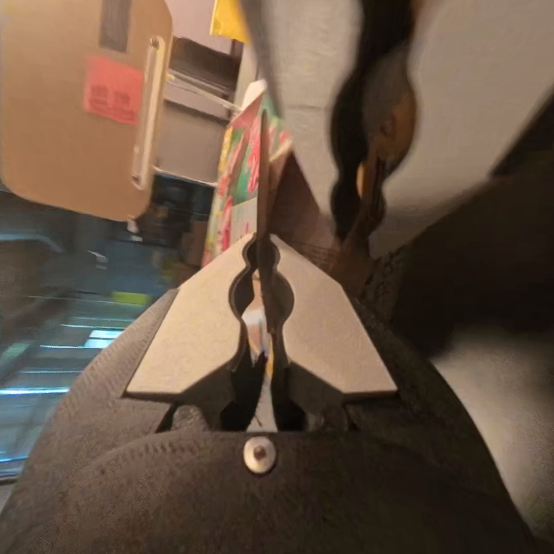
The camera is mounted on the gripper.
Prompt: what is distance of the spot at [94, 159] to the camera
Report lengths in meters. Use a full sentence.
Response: The camera sees the spot at [94, 159] at a depth of 0.423 m.

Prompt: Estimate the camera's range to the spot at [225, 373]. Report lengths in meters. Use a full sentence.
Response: The scene depth at the spot at [225, 373] is 0.069 m.

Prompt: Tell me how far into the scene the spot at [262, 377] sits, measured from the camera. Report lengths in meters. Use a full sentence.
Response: The spot at [262, 377] appears at a camera distance of 0.161 m.

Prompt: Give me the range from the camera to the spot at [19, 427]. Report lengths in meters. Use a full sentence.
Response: Relative to the camera, the spot at [19, 427] sits at a depth of 3.759 m.

